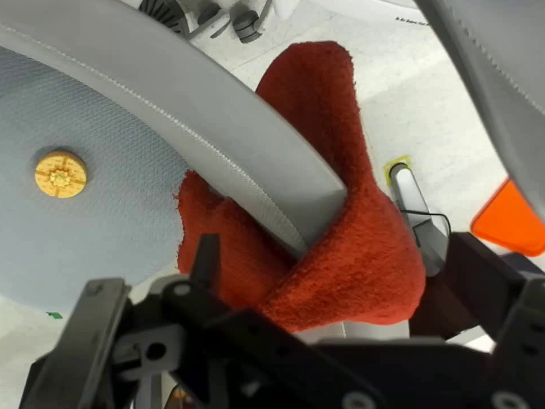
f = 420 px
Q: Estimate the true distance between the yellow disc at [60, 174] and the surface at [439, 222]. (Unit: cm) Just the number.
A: 122.3
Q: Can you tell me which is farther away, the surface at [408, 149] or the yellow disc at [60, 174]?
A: surface at [408, 149]
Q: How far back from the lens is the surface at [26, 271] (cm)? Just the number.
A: 73.4
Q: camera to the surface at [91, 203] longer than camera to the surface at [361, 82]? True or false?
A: false
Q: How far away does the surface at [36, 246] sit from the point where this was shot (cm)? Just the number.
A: 71.2
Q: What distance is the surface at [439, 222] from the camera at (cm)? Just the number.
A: 145.5
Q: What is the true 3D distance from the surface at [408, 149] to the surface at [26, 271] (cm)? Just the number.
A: 105.8
